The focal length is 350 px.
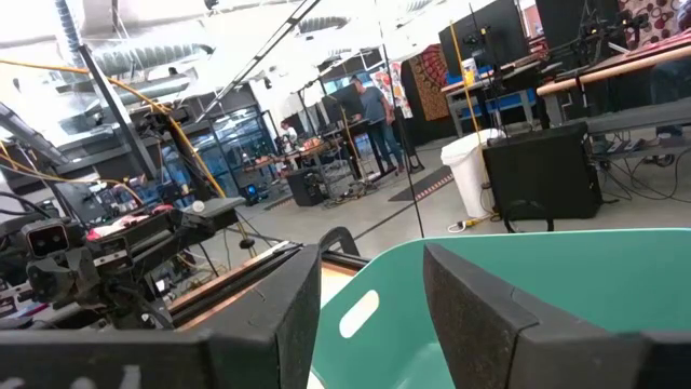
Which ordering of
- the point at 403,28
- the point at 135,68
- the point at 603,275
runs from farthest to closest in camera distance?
the point at 403,28
the point at 135,68
the point at 603,275

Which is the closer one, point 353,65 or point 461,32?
point 461,32

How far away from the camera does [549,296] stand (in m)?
0.303

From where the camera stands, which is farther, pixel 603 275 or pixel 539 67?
pixel 539 67

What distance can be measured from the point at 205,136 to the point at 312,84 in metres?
1.750

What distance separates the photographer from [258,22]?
4.856 m

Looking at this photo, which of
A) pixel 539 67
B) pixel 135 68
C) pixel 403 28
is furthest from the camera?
pixel 403 28

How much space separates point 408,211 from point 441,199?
13.44 inches

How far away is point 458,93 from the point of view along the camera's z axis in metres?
3.060

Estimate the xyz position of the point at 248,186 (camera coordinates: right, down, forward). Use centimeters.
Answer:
(-145.3, -16.0, 533.2)

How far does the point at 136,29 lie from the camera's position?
152.72 inches

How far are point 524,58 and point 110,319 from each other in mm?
2889

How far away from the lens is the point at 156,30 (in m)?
4.095

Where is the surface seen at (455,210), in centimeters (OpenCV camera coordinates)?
(95.4, 11.4, 306.1)

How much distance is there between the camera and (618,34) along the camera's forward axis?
2.550 metres

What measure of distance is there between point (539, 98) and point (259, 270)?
2.521 m

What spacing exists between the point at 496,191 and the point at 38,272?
2.431 m

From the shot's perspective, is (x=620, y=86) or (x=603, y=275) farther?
(x=620, y=86)

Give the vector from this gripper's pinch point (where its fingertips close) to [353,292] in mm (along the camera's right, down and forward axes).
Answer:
(-3, 67, 208)

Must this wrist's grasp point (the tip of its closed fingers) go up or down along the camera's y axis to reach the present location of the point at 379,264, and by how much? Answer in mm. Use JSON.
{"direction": "down", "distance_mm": 47}

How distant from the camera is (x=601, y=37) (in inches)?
96.99

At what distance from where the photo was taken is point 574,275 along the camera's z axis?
29.1 centimetres

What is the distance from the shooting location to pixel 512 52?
2583mm

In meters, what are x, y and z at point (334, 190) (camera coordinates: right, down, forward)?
(-0.153, -0.088, 4.966)

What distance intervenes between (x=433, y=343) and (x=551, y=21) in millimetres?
3214

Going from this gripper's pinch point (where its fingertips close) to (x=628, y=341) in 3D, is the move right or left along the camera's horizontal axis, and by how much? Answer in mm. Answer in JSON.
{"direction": "right", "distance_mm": 22}

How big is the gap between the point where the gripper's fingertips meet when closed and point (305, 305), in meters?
0.034
